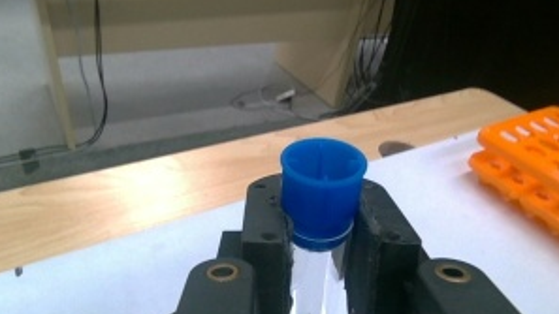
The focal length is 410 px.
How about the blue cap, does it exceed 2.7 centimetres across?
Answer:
no
